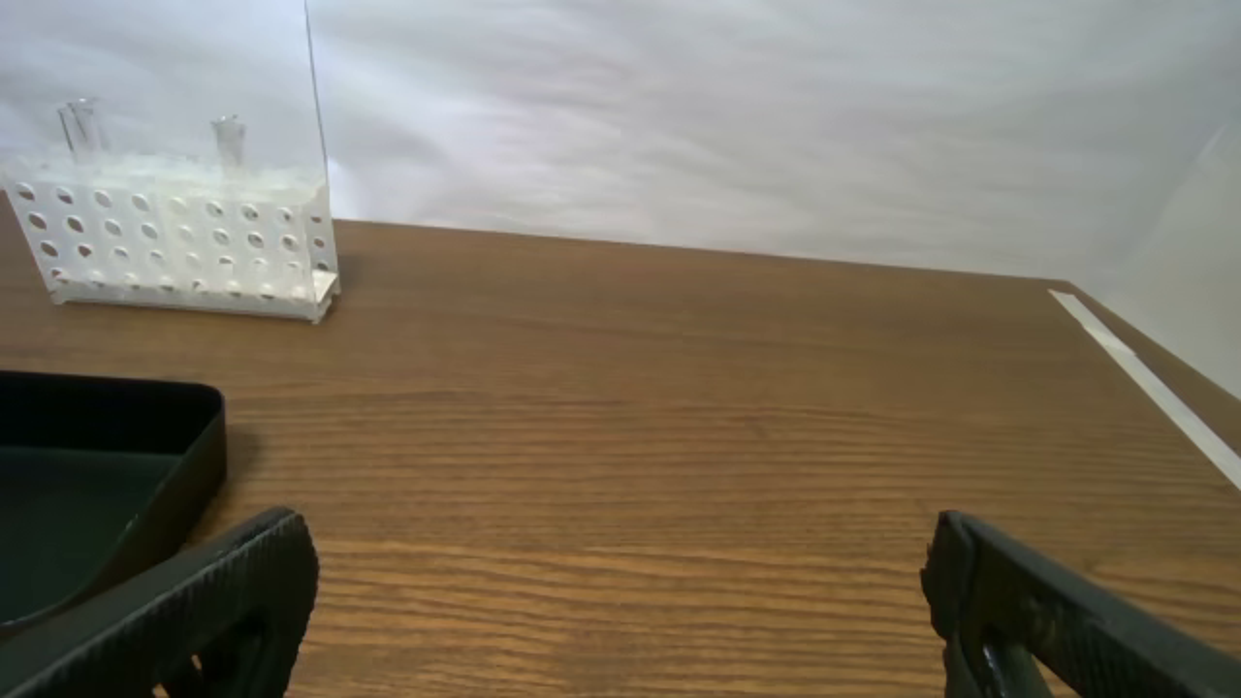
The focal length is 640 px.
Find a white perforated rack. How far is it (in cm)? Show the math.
Pixel: (152, 231)
Edges: (165, 305), (176, 160)
Apparent size = √((176 − 165)² + (305 − 160)²) = 145 px
Actual size ≈ 9.9 cm
Depth = focal length × actual size ÷ apparent size = 640 × 9.9 ÷ 145 = 43.7 cm
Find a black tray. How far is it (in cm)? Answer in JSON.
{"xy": [109, 439], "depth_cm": 31.9}
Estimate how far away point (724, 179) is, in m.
0.60
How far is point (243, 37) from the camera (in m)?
0.52
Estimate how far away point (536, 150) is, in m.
0.58
